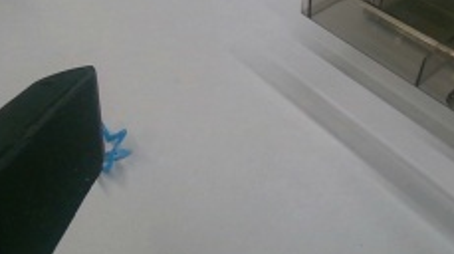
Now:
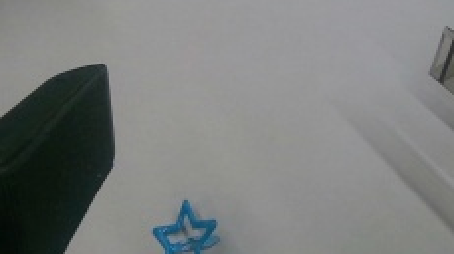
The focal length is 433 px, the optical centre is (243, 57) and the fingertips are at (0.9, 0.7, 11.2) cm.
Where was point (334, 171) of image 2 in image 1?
[230, 98]
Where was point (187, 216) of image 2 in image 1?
[103, 137]
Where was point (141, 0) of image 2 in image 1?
out of view
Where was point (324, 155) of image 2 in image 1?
[222, 87]
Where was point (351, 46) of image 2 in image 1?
[247, 11]
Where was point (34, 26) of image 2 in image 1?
out of view
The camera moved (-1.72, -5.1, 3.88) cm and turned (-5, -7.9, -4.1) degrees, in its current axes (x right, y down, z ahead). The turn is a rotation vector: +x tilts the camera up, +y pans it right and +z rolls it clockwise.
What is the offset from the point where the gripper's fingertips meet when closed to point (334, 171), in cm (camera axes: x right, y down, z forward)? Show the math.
In image 1: (230, 98)
Lens distortion: small
With the camera's turn undone = (230, 98) rotated by (5, 7.9, 4.1) degrees = (288, 61)
Shift in y = 61 - 171 = -110 px
Pixels from centre = 61 - 57 = 4 px
Depth = (focal length * move down - pixels from centre * move ahead) / shift = (433 * (-5.1) - 4 * 3.88) / (-110) = (-2208.3 - 15.52) / (-110) = -2223.82 / (-110) = 20.2 cm
Right of the camera = (x - centre x) * depth / focal length = (334 - 243) * 20.2 / 433 = 4.2 cm
Down from the camera = (y - centre y) * depth / focal length = (171 - 57) * 20.2 / 433 = 5.3 cm
Offset = (right, down, depth) - fingertips = (4.2, 5.3, 20.2) - (0.9, 0.7, 11.2) = (3.3, 4.6, 9.0) cm
Would the fingertips close on that exact spot? no
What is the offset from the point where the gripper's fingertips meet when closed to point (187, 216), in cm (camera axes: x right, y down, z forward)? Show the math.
In image 1: (103, 137)
Lens distortion: small
With the camera's turn undone = (103, 137) rotated by (5, 7.9, 4.1) degrees = (164, 89)
Shift in y = 89 - 216 = -127 px
Pixels from centre = 89 - 57 = 32 px
Depth = (focal length * move down - pixels from centre * move ahead) / shift = (433 * (-5.1) - 32 * 3.88) / (-127) = (-2208.3 - 124.16) / (-127) = -2332.46 / (-127) = 18.4 cm
Right of the camera = (x - centre x) * depth / focal length = (187 - 243) * 18.4 / 433 = -2.4 cm
Down from the camera = (y - centre y) * depth / focal length = (216 - 57) * 18.4 / 433 = 6.8 cm
Offset = (right, down, depth) - fingertips = (-2.4, 6.8, 18.4) - (0.9, 0.7, 11.2) = (-3.3, 6.1, 7.2) cm
Would the fingertips close on that exact spot? no
